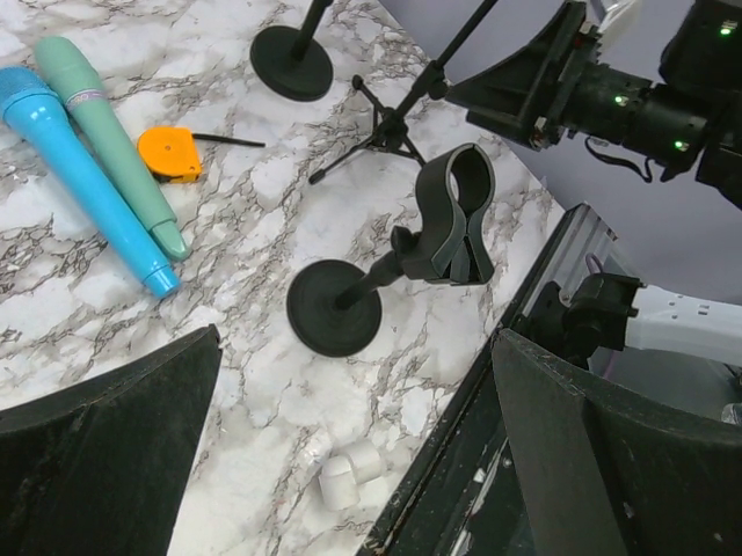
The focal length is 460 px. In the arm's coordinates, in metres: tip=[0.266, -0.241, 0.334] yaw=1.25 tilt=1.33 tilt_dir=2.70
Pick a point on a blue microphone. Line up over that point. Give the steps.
Blue microphone: pixel (31, 110)
Spot straight below the gripper: (208, 435)
Offset right in the image: about -0.191 m
Offset up in the image: about 0.251 m
Image right, in the arm's axes = (cos(yaw), sin(yaw)) = (cos(1.25), sin(1.25)) = (0.315, 0.949)
Image up, in the arm's axes = (-sin(yaw), cos(yaw)) = (-0.949, 0.315)
Move = offset right * image right + offset up * image up = -0.191 * (0.315, 0.949) + 0.251 * (-0.949, 0.315) = (-0.298, -0.102) m
Goal = tip + move = (0.266, -0.241) + (-0.298, -0.102) = (-0.032, -0.343) m
Length of the move = sqrt((-0.298)^2 + (-0.102)^2) = 0.315 m
Already lined up (within 0.02 m)? 0.315 >= 0.02, so no
